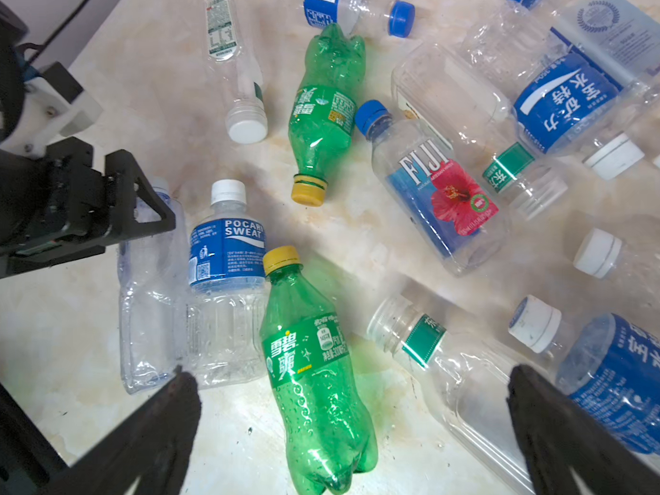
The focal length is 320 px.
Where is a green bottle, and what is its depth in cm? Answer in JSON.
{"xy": [314, 376], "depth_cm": 21.7}
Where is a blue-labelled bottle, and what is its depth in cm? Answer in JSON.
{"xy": [226, 277], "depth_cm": 25.1}
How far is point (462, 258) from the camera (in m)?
0.24
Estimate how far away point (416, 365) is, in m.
0.22
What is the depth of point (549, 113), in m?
0.24
